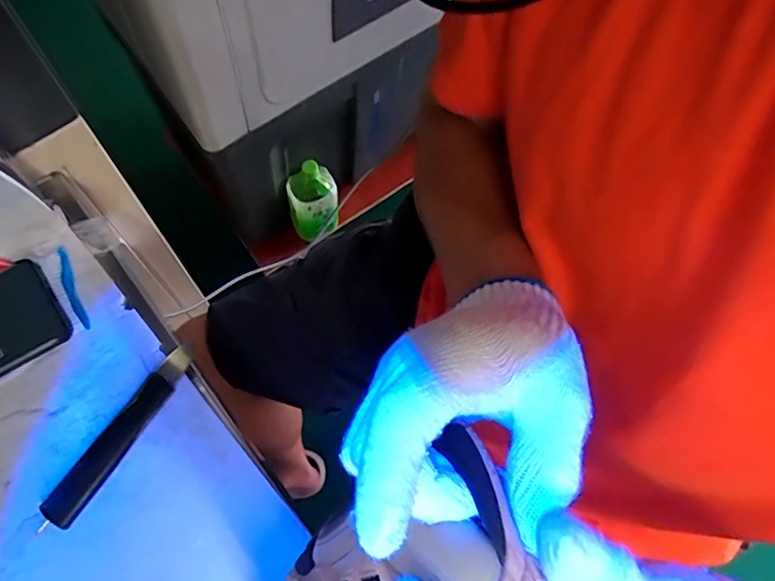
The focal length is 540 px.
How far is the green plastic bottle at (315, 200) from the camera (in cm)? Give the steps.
Edge pixels: (305, 160), (319, 238)
Real size parallel to the image plane ≈ 15.5 cm
Size in pixels = √((319 − 305)² + (238 − 160)²) = 79 px
Distance from the camera = focal length × real size / size in pixels = 540 × 15.5 / 79 = 105.9 cm
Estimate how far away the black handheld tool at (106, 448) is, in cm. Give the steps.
Edge pixels: (189, 354), (48, 522)
Real size parallel to the image plane ≈ 17.6 cm
Size in pixels = √((189 − 48)² + (522 − 354)²) = 219 px
Distance from the camera = focal length × real size / size in pixels = 540 × 17.6 / 219 = 43.4 cm
